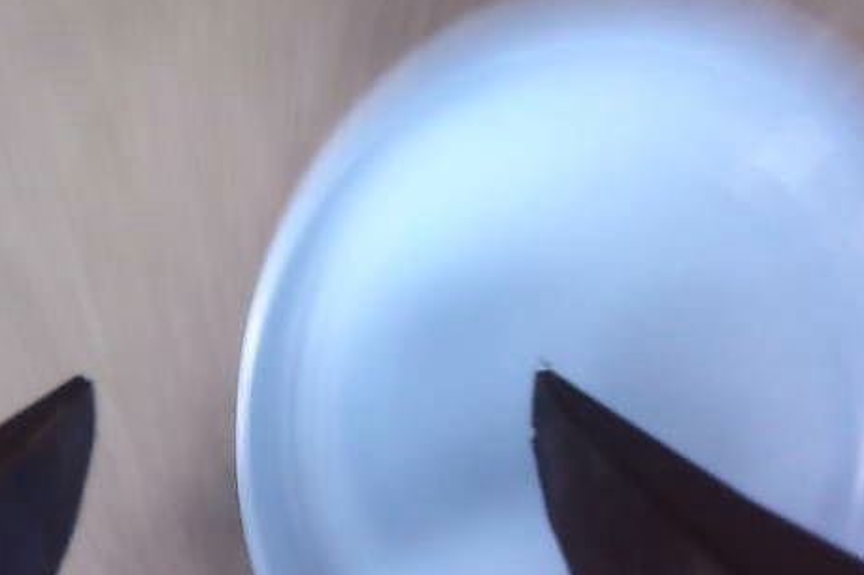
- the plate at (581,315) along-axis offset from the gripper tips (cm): 8.8
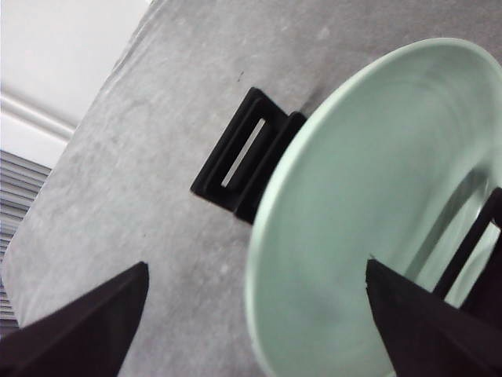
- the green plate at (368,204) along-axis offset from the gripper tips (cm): 7.6
